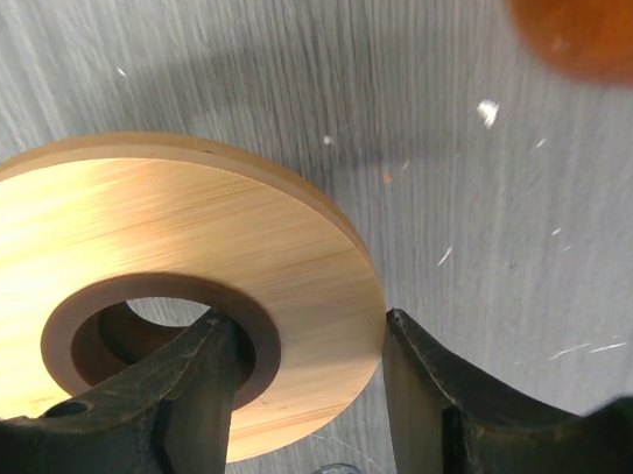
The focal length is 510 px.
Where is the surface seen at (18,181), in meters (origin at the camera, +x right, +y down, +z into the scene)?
(-0.058, -0.011, 0.099)

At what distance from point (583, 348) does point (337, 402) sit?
0.171m

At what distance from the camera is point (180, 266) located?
11.7 centimetres

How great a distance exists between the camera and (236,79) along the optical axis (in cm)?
18.4

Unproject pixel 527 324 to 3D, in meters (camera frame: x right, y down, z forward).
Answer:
(0.106, 0.044, 0.251)

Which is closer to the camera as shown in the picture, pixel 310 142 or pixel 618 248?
pixel 310 142

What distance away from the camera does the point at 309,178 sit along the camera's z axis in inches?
8.05

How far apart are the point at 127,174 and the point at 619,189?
0.205 metres

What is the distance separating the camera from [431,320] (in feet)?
0.804

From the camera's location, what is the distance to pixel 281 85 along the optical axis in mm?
186

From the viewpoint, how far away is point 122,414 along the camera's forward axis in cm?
7.0

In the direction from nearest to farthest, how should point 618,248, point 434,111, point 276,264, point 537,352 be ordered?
1. point 276,264
2. point 434,111
3. point 618,248
4. point 537,352

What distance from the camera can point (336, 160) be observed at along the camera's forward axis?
202 mm

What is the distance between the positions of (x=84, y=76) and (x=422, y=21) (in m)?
0.121

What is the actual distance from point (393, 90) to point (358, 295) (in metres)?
0.093

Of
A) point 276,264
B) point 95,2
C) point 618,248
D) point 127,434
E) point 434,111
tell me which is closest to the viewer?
point 127,434

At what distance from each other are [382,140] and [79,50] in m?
0.113

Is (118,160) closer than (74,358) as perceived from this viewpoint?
Yes

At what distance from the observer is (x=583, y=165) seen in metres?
0.210

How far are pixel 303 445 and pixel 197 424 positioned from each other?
0.207 m

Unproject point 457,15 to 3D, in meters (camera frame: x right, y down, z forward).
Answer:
(0.050, -0.078, 0.179)

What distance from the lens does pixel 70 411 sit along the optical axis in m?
0.072

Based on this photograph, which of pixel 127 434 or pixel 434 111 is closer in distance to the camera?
pixel 127 434
